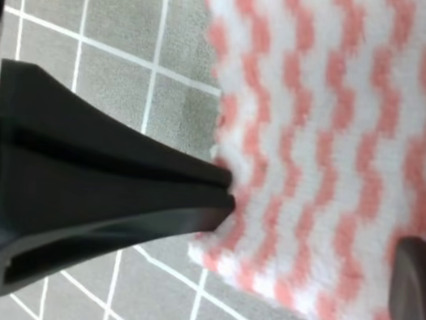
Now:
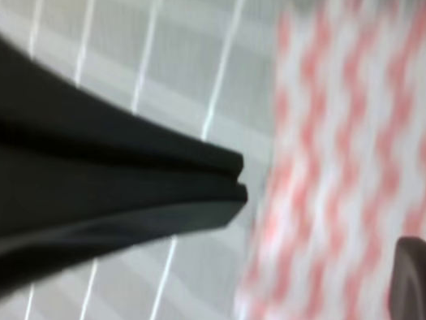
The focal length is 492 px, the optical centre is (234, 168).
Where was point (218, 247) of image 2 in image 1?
hidden
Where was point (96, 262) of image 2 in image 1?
hidden
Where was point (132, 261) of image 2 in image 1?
hidden
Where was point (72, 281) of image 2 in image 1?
hidden
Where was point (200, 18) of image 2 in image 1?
out of view
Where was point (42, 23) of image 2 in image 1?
out of view
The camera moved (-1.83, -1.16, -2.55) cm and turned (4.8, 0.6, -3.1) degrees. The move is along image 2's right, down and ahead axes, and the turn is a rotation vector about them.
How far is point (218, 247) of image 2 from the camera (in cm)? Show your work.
Same point in image 1: hidden, so can't triangulate
Estimated depth ≈ 22.2 cm
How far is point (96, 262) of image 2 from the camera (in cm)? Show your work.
Same point in image 1: hidden, so can't triangulate
Estimated depth ≈ 27.6 cm
